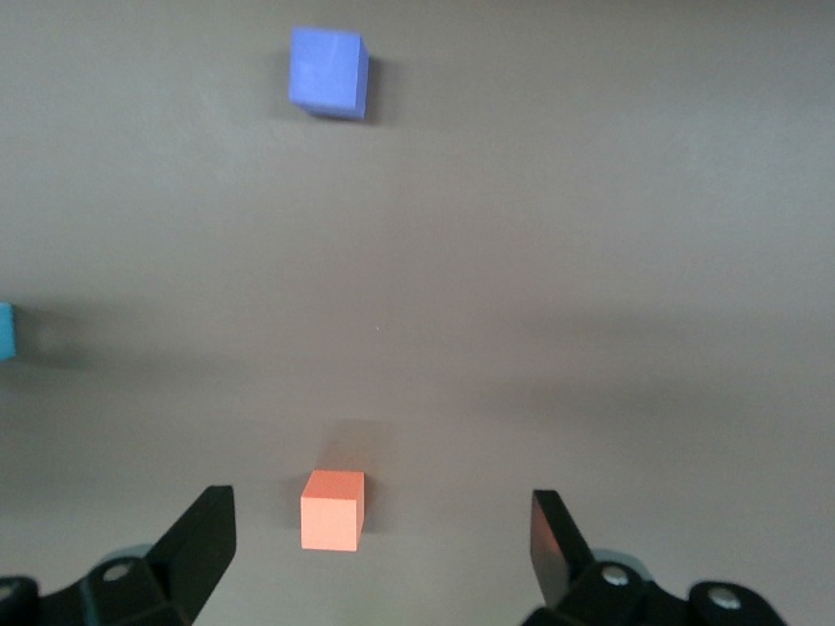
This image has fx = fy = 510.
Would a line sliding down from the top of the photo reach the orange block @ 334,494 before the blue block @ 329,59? no
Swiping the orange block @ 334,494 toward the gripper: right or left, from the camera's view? right
